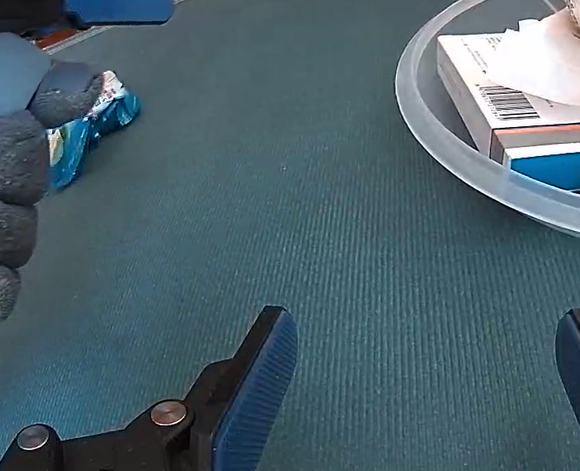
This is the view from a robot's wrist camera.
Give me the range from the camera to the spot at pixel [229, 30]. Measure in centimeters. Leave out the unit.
41.9
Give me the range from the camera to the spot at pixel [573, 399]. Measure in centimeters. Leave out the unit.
9.0
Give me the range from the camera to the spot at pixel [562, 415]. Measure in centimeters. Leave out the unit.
11.9
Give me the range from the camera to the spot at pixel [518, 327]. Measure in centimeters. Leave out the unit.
14.3
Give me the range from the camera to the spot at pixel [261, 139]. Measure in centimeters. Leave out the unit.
27.2
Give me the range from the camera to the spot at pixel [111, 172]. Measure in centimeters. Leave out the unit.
30.8
